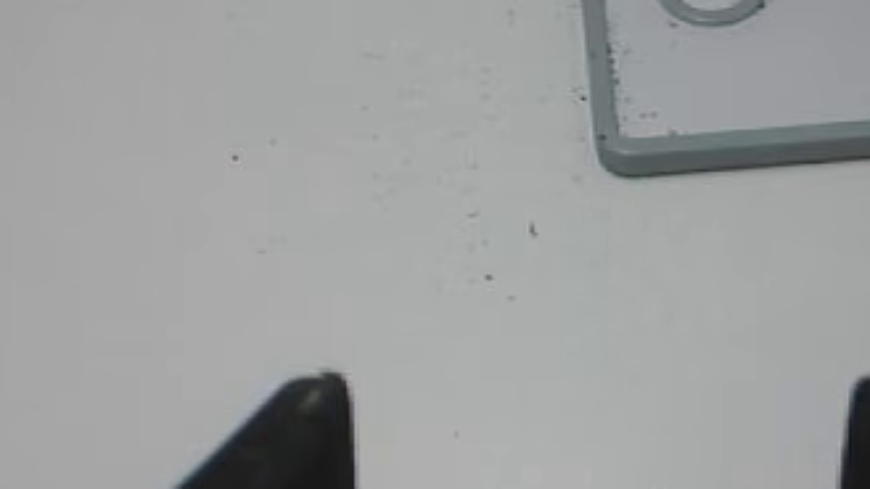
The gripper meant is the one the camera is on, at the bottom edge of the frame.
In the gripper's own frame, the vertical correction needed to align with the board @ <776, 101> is 6.8 cm down.
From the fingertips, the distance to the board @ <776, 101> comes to 31.9 cm.
